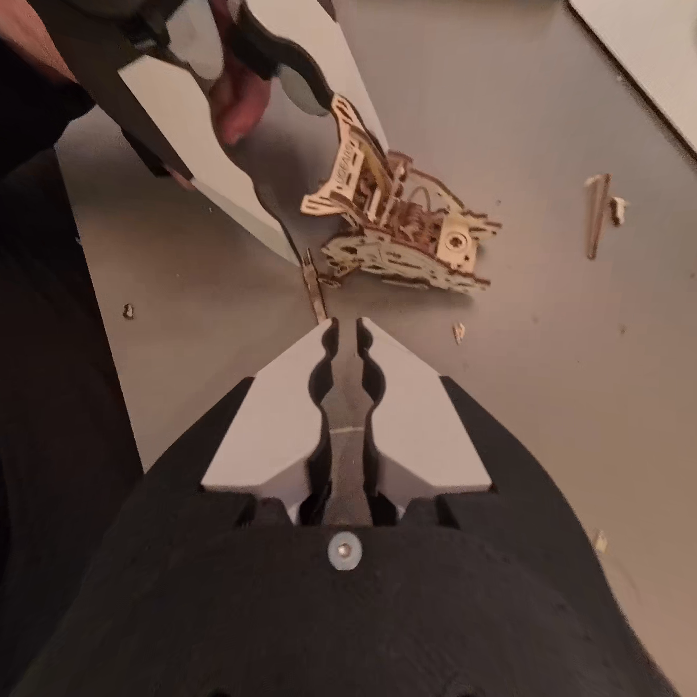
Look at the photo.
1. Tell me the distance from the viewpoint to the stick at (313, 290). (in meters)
The depth is 0.187 m.
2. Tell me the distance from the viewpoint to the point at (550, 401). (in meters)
The depth is 0.164 m.
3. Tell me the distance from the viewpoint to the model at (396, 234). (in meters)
The depth is 0.147 m.
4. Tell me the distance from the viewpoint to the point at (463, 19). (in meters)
The depth is 0.213 m.
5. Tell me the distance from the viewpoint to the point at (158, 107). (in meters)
The depth is 0.122 m.
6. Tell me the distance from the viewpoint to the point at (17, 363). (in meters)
The depth is 0.203 m.
